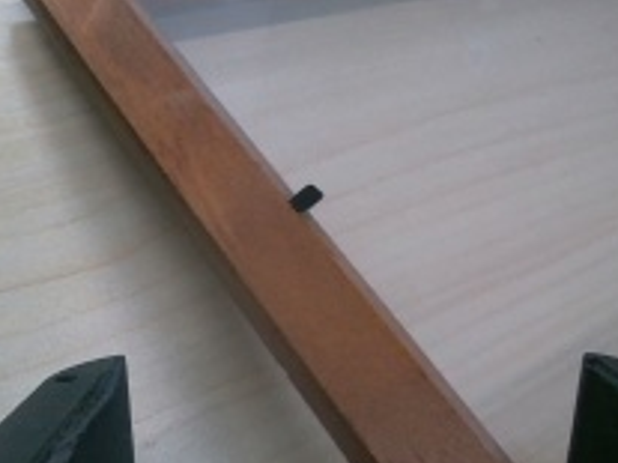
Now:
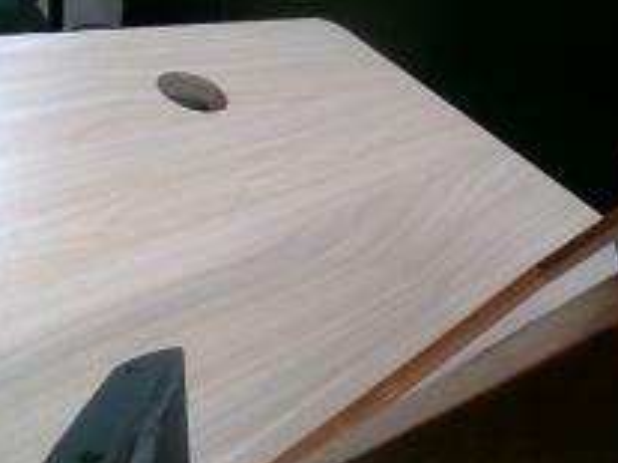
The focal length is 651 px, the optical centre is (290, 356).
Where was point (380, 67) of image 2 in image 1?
out of view
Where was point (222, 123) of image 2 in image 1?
out of view
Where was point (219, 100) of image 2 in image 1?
out of view
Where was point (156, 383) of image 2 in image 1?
on the gripper
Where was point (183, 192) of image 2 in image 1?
out of view
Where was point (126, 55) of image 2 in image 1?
out of view
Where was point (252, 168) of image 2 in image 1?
out of view
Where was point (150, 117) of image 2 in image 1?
out of view
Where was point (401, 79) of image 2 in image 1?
out of view
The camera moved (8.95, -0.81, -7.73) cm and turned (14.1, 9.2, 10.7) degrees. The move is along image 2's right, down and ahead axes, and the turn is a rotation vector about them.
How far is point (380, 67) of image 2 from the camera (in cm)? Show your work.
In image 1: out of view, so can't triangulate
Depth by eye ≈ 58.9 cm
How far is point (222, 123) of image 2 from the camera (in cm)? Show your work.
In image 1: out of view, so can't triangulate
Depth by eye ≈ 43.0 cm
